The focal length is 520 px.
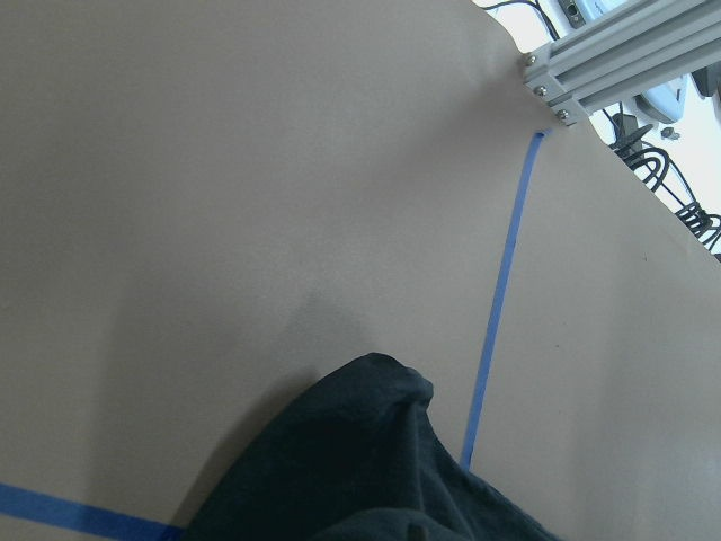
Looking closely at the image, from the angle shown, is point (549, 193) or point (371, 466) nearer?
point (371, 466)

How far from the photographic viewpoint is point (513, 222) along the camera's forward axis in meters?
0.405

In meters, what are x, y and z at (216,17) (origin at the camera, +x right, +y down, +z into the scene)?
(-0.078, -0.138, 0.283)

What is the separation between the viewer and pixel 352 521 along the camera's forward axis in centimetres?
21.1

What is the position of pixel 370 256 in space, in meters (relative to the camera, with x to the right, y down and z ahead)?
(0.005, -0.010, 0.318)

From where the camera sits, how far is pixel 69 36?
0.778 feet

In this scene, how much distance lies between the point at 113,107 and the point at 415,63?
0.209 meters

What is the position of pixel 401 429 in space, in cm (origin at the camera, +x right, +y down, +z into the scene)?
(2.1, 8.1, 27.0)

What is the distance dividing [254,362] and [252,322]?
20 mm

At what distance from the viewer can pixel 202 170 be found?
10.41 inches

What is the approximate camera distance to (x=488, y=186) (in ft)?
1.294

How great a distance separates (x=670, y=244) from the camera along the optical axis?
0.560 metres

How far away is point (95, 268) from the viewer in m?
0.229

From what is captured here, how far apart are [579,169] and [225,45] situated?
1.088 feet

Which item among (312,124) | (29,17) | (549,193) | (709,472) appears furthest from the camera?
(709,472)

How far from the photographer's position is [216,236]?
0.864 ft

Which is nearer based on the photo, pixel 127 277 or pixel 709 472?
pixel 127 277

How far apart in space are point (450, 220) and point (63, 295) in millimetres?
241

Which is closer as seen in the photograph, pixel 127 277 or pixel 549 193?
pixel 127 277

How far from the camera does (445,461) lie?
1.017 feet

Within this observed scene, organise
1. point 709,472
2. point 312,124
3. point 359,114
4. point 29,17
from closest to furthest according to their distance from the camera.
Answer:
point 29,17
point 312,124
point 359,114
point 709,472

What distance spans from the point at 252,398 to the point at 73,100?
161 millimetres

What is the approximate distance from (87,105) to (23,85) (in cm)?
2.5
